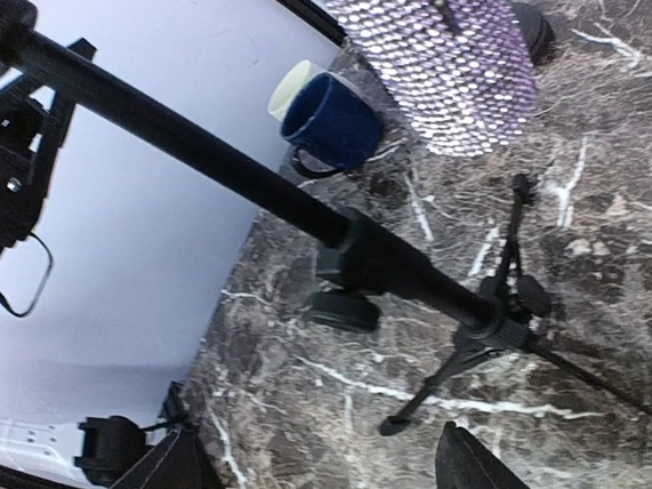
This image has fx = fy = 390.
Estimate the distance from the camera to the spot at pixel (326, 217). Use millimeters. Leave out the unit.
114
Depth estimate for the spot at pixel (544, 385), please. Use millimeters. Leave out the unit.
187
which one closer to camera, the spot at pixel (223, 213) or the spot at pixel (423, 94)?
spot at pixel (423, 94)
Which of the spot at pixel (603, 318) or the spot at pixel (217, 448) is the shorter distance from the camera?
spot at pixel (603, 318)
